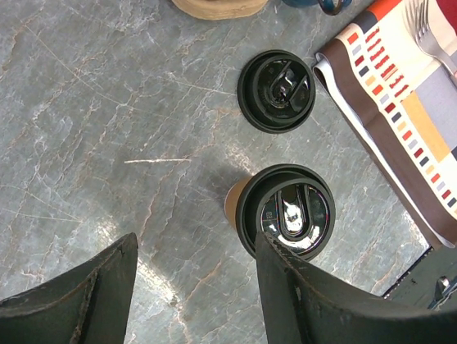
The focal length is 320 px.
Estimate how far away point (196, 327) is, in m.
0.36
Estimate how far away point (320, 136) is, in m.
0.37
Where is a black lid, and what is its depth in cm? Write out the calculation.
Position in the image: (275, 89)
Opposite edges: (237, 91), (314, 91)
Size in the image = 314 − 237 = 77 px
True size ≈ 8.3 cm
Distance = focal length × true size ÷ size in the image = 320 × 8.3 ÷ 77 = 34.5 cm
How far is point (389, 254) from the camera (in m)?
0.40
